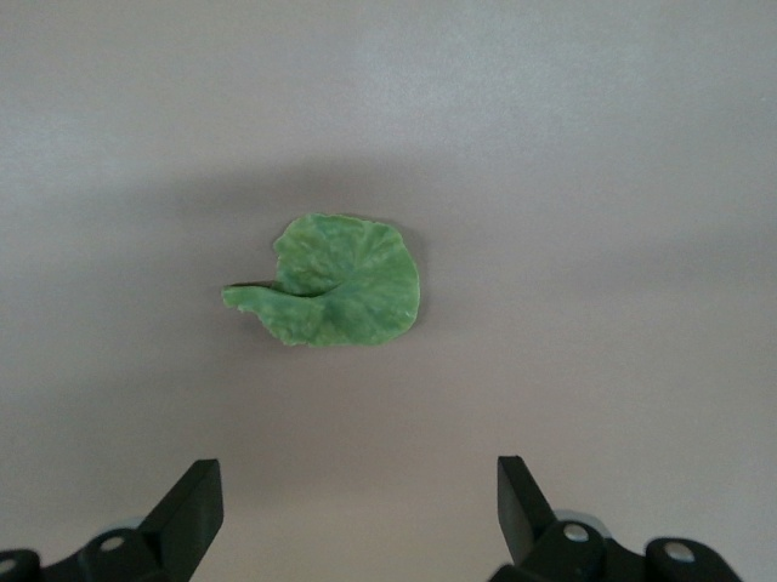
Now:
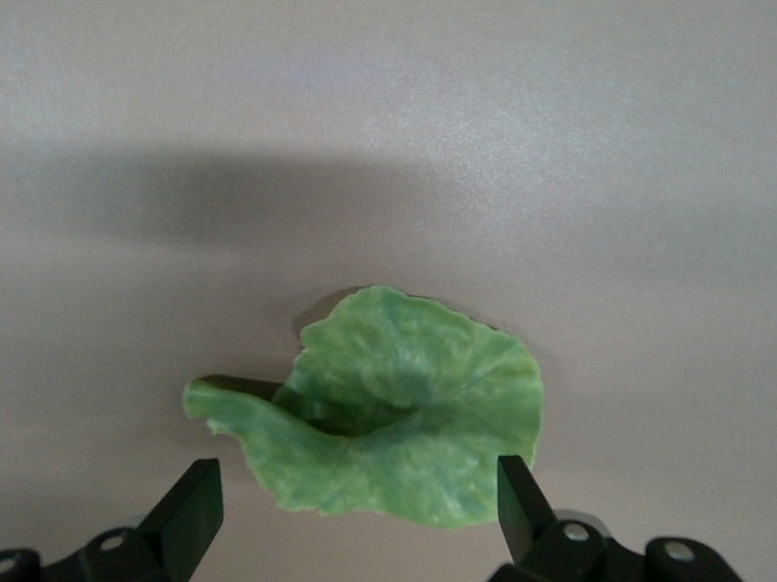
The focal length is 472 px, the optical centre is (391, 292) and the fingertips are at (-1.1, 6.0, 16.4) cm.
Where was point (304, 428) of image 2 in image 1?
[288, 299]
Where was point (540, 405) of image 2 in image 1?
[410, 258]
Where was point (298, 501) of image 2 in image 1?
[294, 339]
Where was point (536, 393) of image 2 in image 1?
[404, 251]
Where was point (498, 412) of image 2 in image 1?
[390, 269]
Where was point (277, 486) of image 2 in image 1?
[281, 333]
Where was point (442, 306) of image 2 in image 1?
[344, 216]
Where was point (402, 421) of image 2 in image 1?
[341, 285]
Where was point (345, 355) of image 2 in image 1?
[300, 254]
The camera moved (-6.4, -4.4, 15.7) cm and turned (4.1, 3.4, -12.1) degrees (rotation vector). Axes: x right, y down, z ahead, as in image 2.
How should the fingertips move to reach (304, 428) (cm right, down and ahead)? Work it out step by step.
In image 1: (288, 299)
Lens distortion: small
Without the rotation = (288, 299) rotated by (-4.1, -3.4, 12.1) degrees = (255, 308)
Disparity in y = 308 - 428 = -120 px
Pixels from centre = 308 - 292 = 16 px
Depth = (focal length · move down - pixels from centre · move ahead) / disparity = (472 · (-4.4) - 16 · 15.7) / (-120) = (-2076.8 - 251.2) / (-120) = -2328 / (-120) = 19.4 cm
Right of the camera = (x - centre x) · depth / focal length = (304 - 391) · 19.4 / 472 = -3.6 cm
Down from the camera = (y - centre y) · depth / focal length = (428 - 292) · 19.4 / 472 = 5.6 cm
Offset = (right, down, depth) - fingertips = (-3.6, 5.6, 19.4) - (-1.1, 6.0, 16.4) = (-2.5, -0.4, 3.0) cm
Between the fingers? no
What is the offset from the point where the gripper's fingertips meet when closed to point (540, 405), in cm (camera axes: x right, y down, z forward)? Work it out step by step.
In image 1: (410, 258)
Lens distortion: small
Without the rotation = (410, 258) rotated by (-4.1, -3.4, 12.1) degrees = (385, 293)
Disparity in x = 385 - 540 = -155 px
Pixels from centre = 385 - 391 = -6 px
Depth = (focal length · move right - pixels from centre · move ahead) / disparity = (472 · (-6.4) - (-6) · 15.7) / (-155) = (-3020.8 - (-94.2)) / (-155) = -2926.6 / (-155) = 18.9 cm
Right of the camera = (x - centre x) · depth / focal length = (540 - 391) · 18.9 / 472 = 6.0 cm
Down from the camera = (y - centre y) · depth / focal length = (405 - 292) · 18.9 / 472 = 4.5 cm
Offset = (right, down, depth) - fingertips = (6.0, 4.5, 18.9) - (-1.1, 6.0, 16.4) = (7.1, -1.5, 2.5) cm
Between the fingers? no
